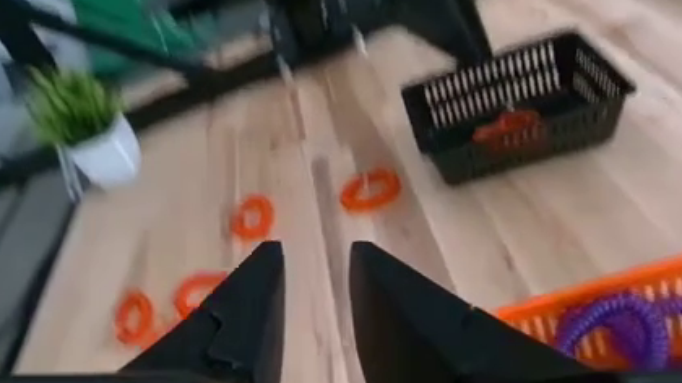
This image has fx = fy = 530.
What's the left-right separation from the fingertips to the black basket @ x=551, y=81?
Answer:
239 millimeters right, roughly.
How far would the fingers have to move in a straight line to touch the orange-red spring keychain @ x=379, y=180?
Answer:
392 millimeters.
How far to go forward till I'm level with the black basket @ x=551, y=81?
Answer:
About 376 millimeters along the axis.
